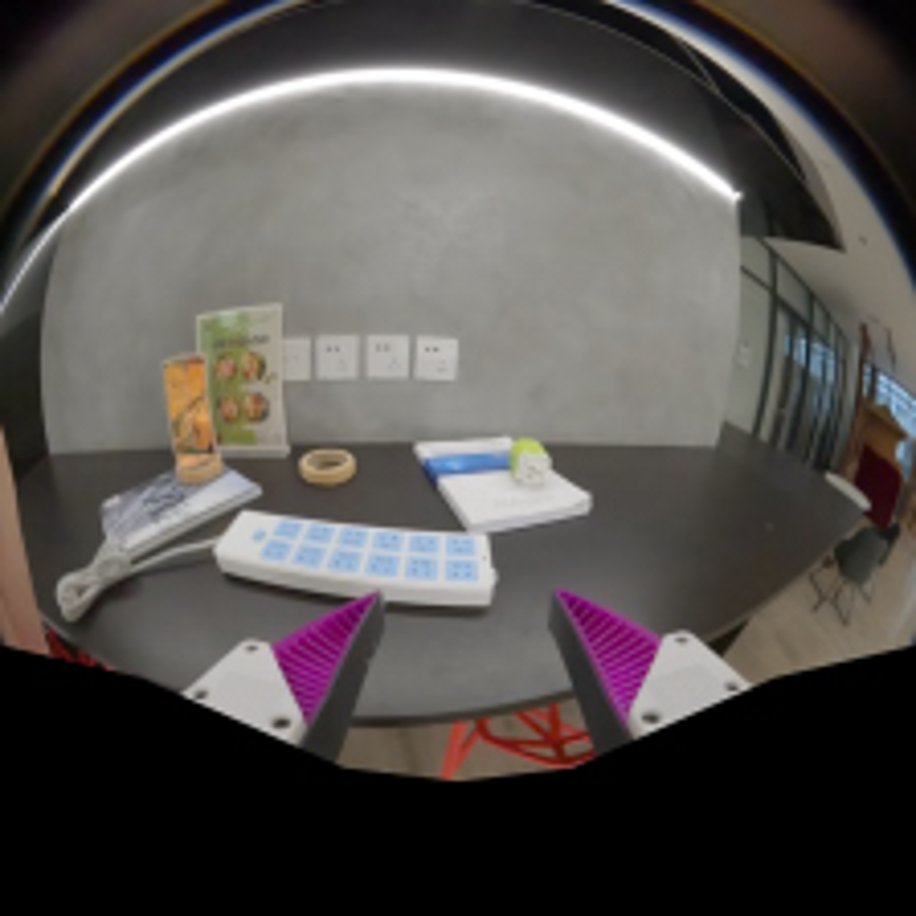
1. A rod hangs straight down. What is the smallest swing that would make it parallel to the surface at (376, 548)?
Approximately 88 deg
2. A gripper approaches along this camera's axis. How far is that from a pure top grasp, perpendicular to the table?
Approximately 67 deg
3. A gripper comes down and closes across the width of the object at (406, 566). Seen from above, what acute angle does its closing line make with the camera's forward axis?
Approximately 0 deg
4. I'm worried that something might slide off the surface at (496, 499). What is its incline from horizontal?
Approximately 1 deg
